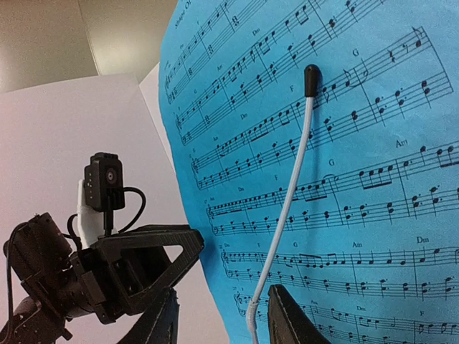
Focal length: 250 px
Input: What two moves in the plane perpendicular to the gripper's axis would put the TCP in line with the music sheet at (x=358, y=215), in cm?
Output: Right 5.5 cm, up 3.4 cm.
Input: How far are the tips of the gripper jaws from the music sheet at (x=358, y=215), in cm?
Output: 6.5 cm.
